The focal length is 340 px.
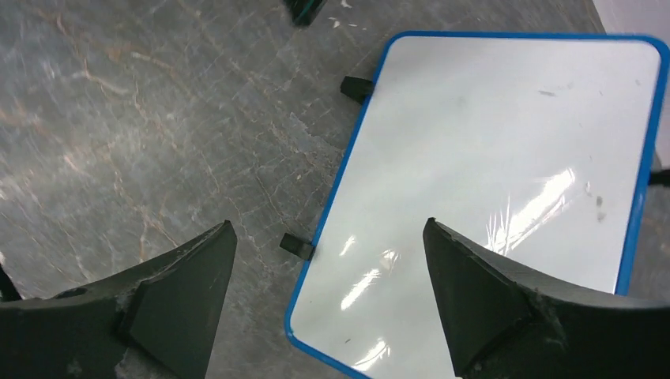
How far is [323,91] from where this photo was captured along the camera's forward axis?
0.328m

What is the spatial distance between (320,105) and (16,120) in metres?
0.237

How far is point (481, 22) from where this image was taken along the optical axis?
39.5 cm

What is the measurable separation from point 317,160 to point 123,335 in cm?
25.9

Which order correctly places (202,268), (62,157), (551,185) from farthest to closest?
(62,157), (551,185), (202,268)

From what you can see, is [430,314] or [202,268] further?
[430,314]

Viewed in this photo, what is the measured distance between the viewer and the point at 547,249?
224 millimetres

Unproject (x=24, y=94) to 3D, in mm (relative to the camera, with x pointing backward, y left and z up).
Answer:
(-255, 232, 72)

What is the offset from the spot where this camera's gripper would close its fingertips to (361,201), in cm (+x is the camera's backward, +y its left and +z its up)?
(-13.7, -2.5, 0.7)

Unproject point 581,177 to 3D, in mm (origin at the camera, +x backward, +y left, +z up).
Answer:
(-228, -167, 9)

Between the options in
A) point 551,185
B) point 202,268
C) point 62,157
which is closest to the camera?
point 202,268

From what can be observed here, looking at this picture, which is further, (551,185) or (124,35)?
(124,35)

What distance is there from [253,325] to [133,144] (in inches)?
7.10

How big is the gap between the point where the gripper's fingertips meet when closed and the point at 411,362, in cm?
14.3

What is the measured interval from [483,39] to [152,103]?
0.933ft

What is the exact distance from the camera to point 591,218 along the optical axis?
21.9cm

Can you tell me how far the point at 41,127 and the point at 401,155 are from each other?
0.920 feet

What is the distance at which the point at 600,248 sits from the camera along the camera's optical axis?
0.697ft

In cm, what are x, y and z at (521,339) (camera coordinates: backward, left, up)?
(-7.3, -4.0, -3.2)

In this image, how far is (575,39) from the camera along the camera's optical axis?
259 mm

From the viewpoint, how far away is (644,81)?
0.231 m

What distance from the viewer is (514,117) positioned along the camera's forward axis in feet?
0.846

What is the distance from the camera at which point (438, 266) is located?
0.130m

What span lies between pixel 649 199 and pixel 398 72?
41.8 cm

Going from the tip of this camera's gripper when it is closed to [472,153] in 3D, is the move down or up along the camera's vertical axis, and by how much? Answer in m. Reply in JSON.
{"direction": "up", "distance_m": 0.045}

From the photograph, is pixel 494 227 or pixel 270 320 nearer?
pixel 494 227

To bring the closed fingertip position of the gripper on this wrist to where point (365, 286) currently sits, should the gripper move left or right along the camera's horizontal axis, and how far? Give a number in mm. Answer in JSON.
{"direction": "right", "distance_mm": 26}
